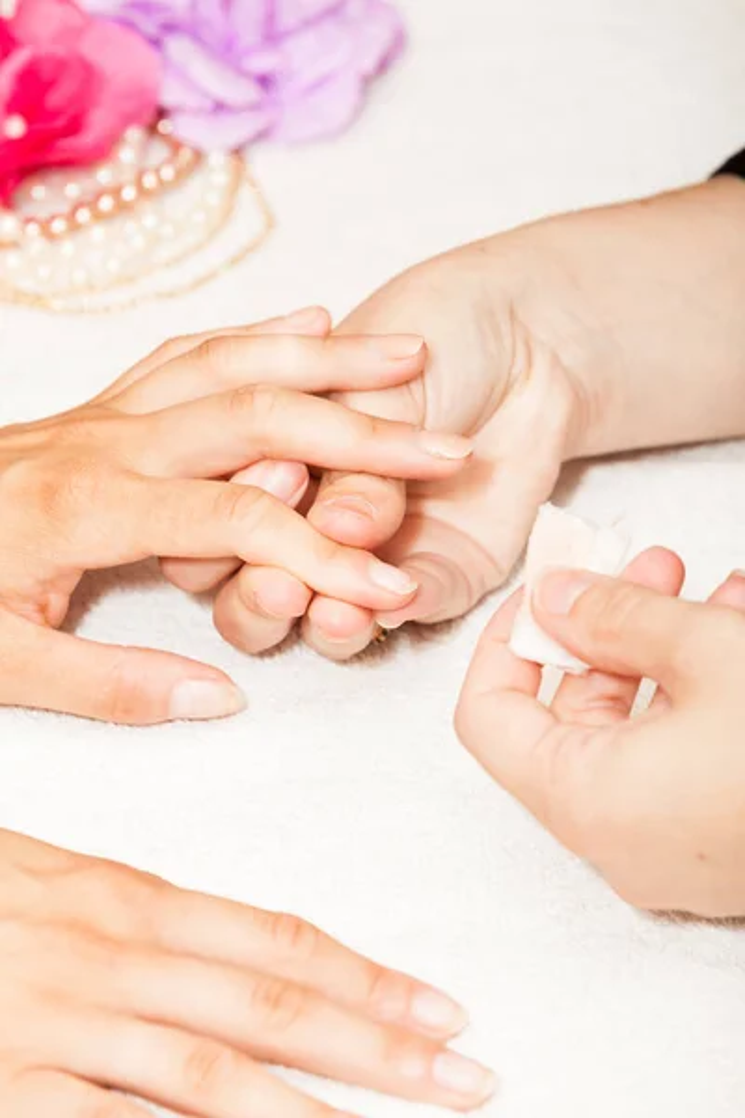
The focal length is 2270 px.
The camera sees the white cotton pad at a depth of 49 centimetres.
